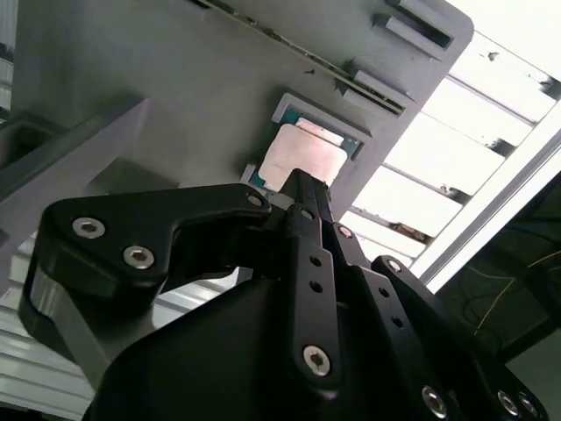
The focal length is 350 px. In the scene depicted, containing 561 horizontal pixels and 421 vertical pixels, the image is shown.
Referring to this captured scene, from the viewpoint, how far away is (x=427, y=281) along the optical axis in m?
0.277

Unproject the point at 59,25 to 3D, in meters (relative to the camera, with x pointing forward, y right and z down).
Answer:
(0.184, -0.118, -0.098)

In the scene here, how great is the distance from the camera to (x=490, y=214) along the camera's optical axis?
0.791 feet

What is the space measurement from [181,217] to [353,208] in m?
0.171

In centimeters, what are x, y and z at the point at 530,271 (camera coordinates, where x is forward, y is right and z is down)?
(126.2, 92.5, 23.4)

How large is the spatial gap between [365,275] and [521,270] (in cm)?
147.7

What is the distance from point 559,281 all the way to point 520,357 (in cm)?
45.8

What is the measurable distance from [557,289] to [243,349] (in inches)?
63.06

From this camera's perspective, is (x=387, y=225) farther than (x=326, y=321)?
Yes

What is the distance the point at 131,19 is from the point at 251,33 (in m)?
0.063

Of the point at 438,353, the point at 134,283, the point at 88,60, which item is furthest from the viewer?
the point at 88,60

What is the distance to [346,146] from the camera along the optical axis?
0.201 metres

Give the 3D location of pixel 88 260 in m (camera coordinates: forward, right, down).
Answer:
(0.066, -0.037, 0.010)

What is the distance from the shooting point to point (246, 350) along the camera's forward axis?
0.068 m

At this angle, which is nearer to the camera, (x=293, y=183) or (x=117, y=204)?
(x=117, y=204)

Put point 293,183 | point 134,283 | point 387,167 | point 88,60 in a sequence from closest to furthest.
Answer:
1. point 134,283
2. point 293,183
3. point 88,60
4. point 387,167

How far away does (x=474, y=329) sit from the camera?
4.859ft

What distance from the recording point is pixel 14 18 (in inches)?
7.36

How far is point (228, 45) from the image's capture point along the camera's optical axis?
7.29 inches

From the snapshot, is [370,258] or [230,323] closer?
[230,323]

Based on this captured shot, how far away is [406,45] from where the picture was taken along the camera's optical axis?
0.180 meters

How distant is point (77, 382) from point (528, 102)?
19.11 inches

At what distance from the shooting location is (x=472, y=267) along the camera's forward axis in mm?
1279
